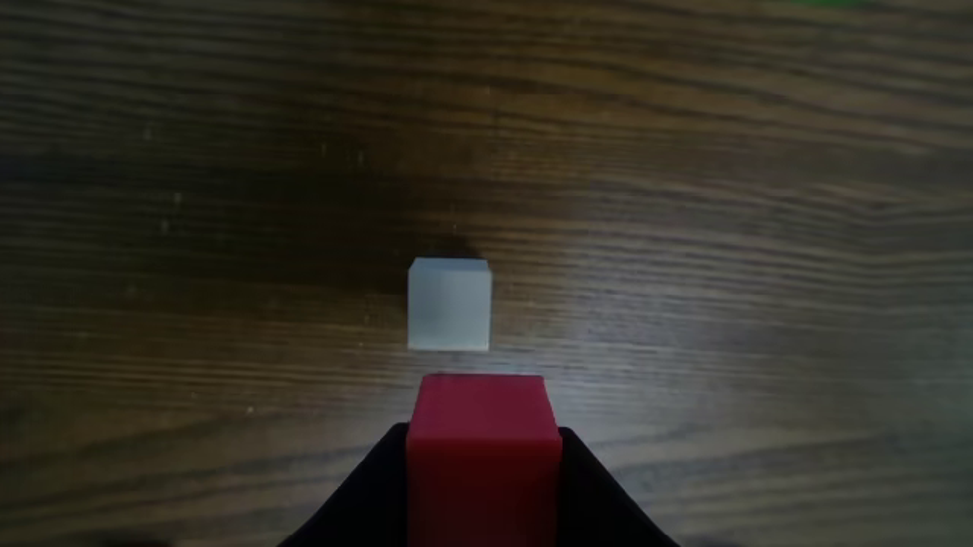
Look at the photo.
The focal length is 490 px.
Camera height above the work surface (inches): 7.0
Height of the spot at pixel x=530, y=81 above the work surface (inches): 0.0
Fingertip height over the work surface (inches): 3.5
